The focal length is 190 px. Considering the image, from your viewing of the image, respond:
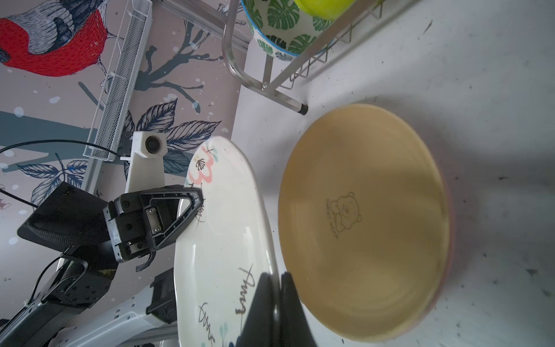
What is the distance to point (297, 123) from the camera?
0.346 meters

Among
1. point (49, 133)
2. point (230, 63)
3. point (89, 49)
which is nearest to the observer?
point (230, 63)

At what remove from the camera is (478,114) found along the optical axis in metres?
0.140

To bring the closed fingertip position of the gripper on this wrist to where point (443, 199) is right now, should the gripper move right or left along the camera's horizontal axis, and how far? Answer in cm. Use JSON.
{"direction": "right", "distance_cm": 9.9}

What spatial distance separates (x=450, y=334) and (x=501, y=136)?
128 millimetres

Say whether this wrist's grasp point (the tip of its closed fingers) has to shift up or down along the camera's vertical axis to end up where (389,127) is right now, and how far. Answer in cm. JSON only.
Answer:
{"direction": "up", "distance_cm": 8.3}

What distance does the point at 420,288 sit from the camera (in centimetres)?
13.2

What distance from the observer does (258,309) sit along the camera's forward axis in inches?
2.75

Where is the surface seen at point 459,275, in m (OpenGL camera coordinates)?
(0.124, -0.066, -0.132)

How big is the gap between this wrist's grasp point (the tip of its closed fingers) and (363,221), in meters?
0.125

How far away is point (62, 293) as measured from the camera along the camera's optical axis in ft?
0.850

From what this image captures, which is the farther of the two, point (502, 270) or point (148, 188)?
point (148, 188)

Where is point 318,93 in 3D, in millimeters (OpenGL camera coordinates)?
(67, 115, -311)

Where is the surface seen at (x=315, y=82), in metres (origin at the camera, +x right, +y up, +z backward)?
(0.064, 0.138, -0.325)

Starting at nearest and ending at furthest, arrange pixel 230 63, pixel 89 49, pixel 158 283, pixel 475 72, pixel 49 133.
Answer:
pixel 475 72, pixel 230 63, pixel 158 283, pixel 49 133, pixel 89 49

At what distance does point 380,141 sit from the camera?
0.171m

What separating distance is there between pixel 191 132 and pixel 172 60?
243 mm

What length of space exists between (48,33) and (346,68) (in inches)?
31.83

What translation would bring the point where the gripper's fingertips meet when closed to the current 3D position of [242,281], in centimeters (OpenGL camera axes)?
(-2.2, -2.1, -3.9)

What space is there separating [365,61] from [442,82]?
10.0cm

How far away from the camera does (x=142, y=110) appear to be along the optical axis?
2.114 feet

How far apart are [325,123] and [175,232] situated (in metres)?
0.206

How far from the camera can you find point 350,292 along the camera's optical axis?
18.4 cm

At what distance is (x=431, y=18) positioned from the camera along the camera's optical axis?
0.182 m

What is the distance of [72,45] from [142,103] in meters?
0.211

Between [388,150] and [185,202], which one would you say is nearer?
[388,150]

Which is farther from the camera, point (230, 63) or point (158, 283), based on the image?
point (158, 283)
